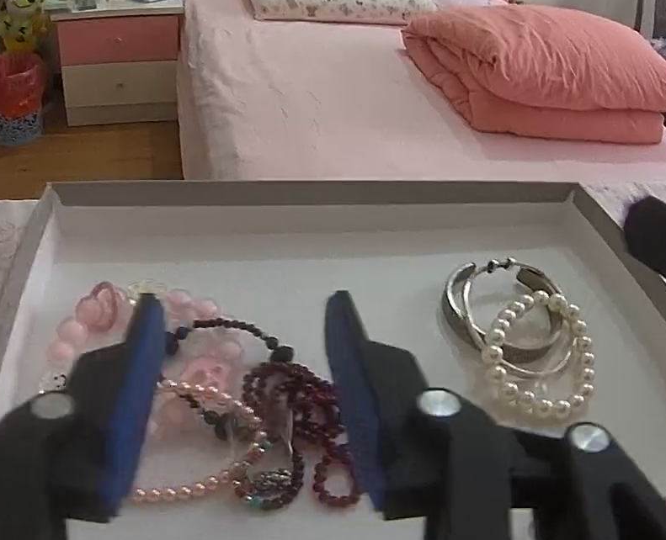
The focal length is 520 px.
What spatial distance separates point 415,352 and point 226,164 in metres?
0.766

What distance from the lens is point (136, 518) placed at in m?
0.161

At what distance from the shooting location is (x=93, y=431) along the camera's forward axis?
0.073m

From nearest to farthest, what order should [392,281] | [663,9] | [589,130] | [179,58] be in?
[392,281] < [589,130] < [179,58] < [663,9]

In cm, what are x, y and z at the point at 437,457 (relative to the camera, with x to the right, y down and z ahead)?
(1.7, 3.0, 7.8)

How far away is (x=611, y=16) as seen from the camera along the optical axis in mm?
2519

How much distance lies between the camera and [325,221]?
0.287m

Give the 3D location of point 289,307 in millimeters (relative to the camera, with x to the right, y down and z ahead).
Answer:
(-21, 18, 250)

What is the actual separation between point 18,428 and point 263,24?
161.8 cm

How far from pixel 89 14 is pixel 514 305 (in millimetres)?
1731

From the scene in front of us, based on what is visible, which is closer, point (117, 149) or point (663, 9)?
point (117, 149)

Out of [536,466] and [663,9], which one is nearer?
[536,466]

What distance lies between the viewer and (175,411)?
186 mm

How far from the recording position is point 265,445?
0.189m

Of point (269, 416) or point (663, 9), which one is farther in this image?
point (663, 9)

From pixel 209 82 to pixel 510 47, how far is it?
72.5cm

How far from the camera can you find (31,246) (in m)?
0.212

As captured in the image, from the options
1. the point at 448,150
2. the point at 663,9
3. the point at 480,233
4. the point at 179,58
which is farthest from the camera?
the point at 663,9

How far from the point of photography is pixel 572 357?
0.249 meters

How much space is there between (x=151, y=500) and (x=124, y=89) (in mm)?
1808

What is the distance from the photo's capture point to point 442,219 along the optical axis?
1.002ft

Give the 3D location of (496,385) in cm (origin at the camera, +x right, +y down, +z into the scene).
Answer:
(7.7, 5.5, 23.0)

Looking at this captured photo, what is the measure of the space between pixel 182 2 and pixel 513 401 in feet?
5.957
